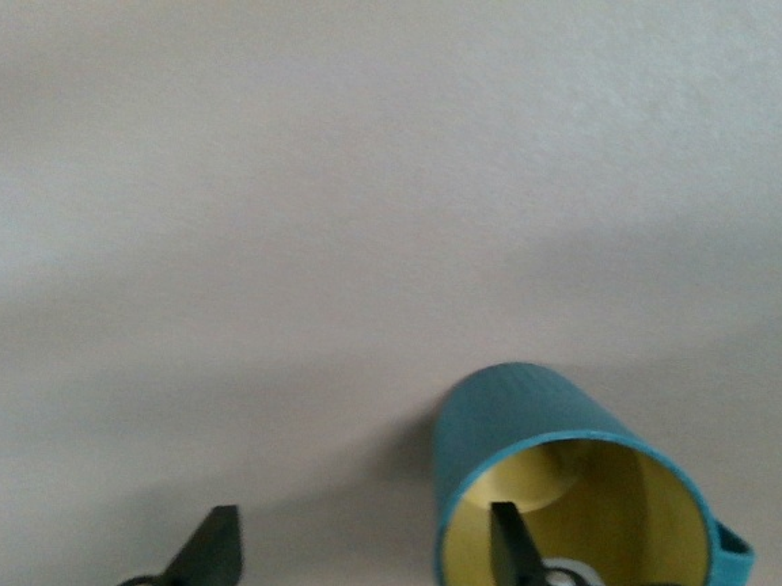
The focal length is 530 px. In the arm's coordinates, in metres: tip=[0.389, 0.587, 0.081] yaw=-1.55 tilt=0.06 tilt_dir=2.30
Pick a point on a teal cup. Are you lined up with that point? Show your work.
Teal cup: pixel (535, 433)
Where the gripper would land: (384, 434)
Gap right in the picture ≈ 0.050 m
Gap up in the picture ≈ 0.031 m
Picture right, in the arm's axes = (cos(yaw), sin(yaw)) = (cos(-1.55), sin(-1.55)) = (0.021, -1.000)
Picture up, in the arm's axes = (-sin(yaw), cos(yaw)) = (1.000, 0.021)
Move = gap right × picture right + gap up × picture up = 0.050 × (0.021, -1.000) + 0.031 × (1.000, 0.021) = (0.032, -0.049) m
New position = tip + move = (0.389, 0.587) + (0.032, -0.049) = (0.421, 0.538) m
Length of the move = √(0.032² + (-0.049)²) = 0.059 m
Lined up (within 0.02 m)? 0.059 ≥ 0.02, so no
